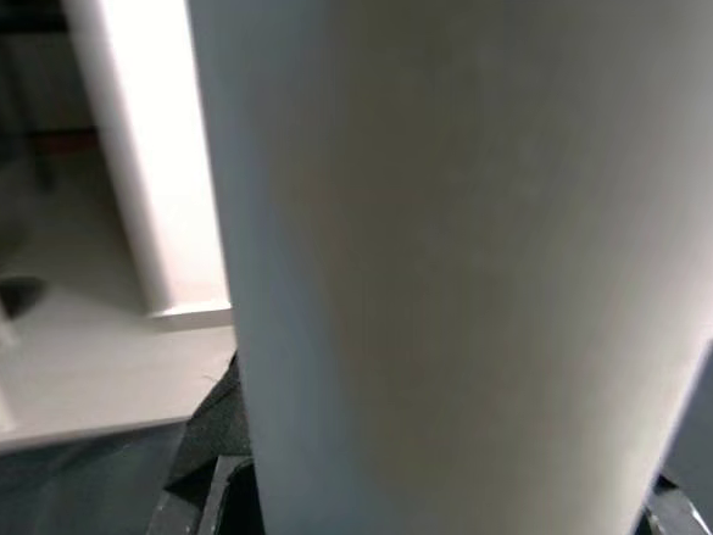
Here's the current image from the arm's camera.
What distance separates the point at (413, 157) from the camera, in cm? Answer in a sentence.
The range from the camera to the point at (413, 157) is 4.2 cm.
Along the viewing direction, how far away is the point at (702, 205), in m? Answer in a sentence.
The estimated depth of the point at (702, 205) from the camera is 0.045 m.
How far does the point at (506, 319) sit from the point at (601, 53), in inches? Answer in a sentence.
The segment joining the point at (601, 53) and the point at (506, 319) has a length of 0.9 in.
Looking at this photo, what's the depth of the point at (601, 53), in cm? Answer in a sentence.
Along the camera's viewing axis, the point at (601, 53) is 3.9 cm out.
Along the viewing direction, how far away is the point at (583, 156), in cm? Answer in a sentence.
In this image, the depth of the point at (583, 156) is roughly 4.1 cm.
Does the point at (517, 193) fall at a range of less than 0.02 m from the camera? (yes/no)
no
